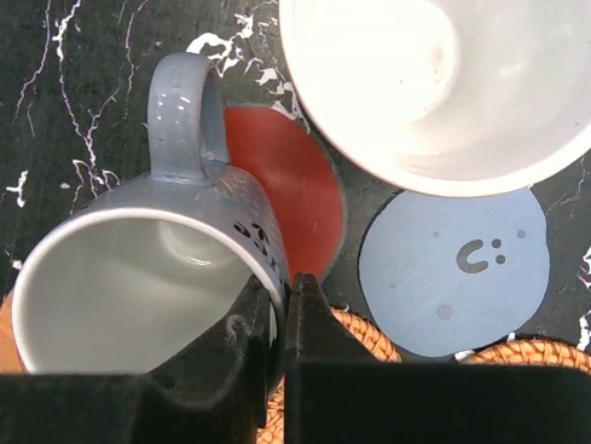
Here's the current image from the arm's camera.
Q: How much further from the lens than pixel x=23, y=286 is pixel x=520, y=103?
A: About 2.4 cm.
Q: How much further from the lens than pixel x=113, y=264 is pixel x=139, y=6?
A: About 5.4 cm.
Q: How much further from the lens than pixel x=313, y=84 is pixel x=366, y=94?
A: About 8.9 cm.
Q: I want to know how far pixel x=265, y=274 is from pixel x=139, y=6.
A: About 14.5 cm.
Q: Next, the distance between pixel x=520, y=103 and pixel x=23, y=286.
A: About 13.8 cm.
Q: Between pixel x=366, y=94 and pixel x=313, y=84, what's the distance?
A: About 9.4 cm.
